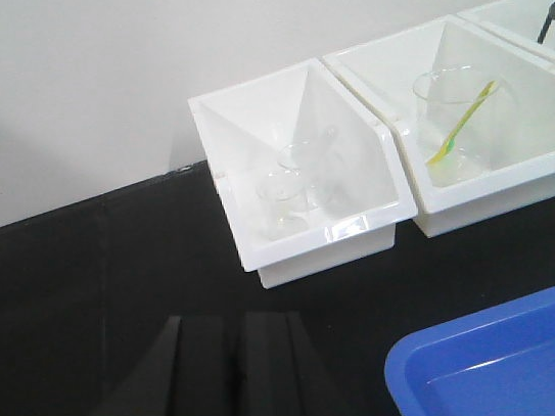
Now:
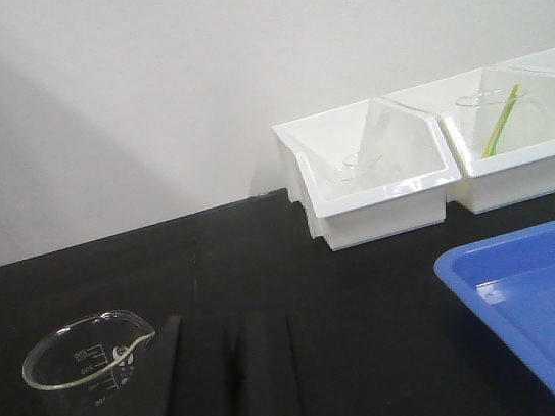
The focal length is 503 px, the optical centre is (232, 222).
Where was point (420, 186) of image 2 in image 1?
[367, 225]
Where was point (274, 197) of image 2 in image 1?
[198, 176]
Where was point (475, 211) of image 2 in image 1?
[429, 234]
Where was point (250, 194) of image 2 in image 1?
[170, 169]
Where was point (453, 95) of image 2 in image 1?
[409, 55]
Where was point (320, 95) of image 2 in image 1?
[249, 49]
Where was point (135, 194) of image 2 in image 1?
[28, 178]
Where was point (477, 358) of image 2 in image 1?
out of view
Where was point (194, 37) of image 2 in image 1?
out of view
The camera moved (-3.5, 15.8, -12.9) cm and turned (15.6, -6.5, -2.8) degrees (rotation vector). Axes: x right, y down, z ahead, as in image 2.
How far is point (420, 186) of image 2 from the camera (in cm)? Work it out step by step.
Match in image 1: (367, 225)
Lens distortion: small
Corrected for the turn = (367, 225) rotated by (-15.6, 6.5, 2.8) degrees = (434, 378)
Disparity in y = 378 - 186 = 192 px
Pixels from centre = 378 - 222 = 156 px
Depth = (focal length · move down - pixels from centre · move ahead) / disparity = (503 · 15.8 - 156 · (-12.9)) / 192 = (7947.4 - (-2012.4)) / 192 = 9959.8 / 192 = 51.9 cm
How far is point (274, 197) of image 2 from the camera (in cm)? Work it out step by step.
Match in image 1: (198, 176)
Lens distortion: small
Corrected for the turn = (198, 176) rotated by (-15.6, 6.5, 2.8) degrees = (254, 314)
Disparity in y = 314 - 197 = 117 px
Pixels from centre = 314 - 222 = 92 px
Depth = (focal length · move down - pixels from centre · move ahead) / disparity = (503 · 15.8 - 92 · (-12.9)) / 117 = (7947.4 - (-1186.8)) / 117 = 9134.2 / 117 = 78.1 cm
